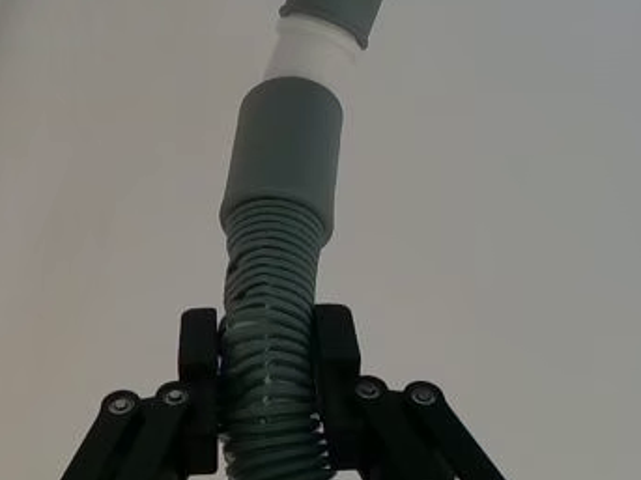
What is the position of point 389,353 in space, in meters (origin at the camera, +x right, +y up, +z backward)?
(0.041, -0.070, -0.455)

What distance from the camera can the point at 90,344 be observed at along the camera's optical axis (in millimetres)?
407

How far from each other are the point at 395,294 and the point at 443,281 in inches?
1.22

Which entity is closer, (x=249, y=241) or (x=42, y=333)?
(x=249, y=241)

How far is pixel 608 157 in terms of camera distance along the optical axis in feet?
1.547

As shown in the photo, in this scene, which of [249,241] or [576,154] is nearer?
[249,241]

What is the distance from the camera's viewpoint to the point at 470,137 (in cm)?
45.4

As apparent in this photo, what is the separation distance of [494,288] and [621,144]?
11.8 centimetres

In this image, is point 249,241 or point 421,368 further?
point 421,368

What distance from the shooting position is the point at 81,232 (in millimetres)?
416

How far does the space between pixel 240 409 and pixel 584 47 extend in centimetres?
39.3

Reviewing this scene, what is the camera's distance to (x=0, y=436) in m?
0.399

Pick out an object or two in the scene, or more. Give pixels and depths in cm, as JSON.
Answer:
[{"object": "ribbed hose", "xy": [273, 310], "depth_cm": 16.0}]

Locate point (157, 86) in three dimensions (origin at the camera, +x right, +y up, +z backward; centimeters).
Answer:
(-9.8, 9.2, -43.4)

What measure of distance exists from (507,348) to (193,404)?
351 mm

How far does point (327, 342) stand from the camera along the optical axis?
157 millimetres

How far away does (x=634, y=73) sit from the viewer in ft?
1.558

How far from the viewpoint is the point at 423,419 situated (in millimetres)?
147
